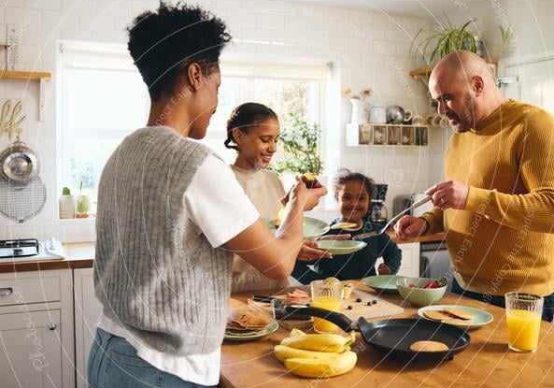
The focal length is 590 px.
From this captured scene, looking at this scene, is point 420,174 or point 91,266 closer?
point 91,266

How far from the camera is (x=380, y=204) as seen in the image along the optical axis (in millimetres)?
4085

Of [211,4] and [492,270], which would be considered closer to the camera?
[492,270]

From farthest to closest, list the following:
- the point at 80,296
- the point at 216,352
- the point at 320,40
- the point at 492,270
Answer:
1. the point at 320,40
2. the point at 80,296
3. the point at 492,270
4. the point at 216,352

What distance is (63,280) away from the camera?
262 cm

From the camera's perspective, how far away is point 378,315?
1.59 meters

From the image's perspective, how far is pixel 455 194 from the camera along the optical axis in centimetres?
173

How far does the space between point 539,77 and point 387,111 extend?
96 centimetres

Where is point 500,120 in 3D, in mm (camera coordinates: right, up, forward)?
(732, 241, 1971)

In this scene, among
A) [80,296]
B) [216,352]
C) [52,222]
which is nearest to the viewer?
[216,352]

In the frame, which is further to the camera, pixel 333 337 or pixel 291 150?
pixel 291 150

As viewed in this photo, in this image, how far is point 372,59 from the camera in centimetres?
402

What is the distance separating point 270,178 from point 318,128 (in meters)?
1.61

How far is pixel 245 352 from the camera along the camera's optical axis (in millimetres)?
1306

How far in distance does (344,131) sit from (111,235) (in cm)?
304

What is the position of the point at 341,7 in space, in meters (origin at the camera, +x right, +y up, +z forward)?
(0.41, 1.20, 3.85)

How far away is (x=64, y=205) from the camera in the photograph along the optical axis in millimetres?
3216

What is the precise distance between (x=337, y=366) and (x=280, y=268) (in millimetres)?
238

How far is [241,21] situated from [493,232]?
2.23 m

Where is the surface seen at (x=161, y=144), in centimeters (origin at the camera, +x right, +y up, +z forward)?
(-20, 9, 102)

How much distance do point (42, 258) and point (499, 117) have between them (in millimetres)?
1955

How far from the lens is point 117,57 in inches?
133

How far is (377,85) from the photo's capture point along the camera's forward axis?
4.06 meters
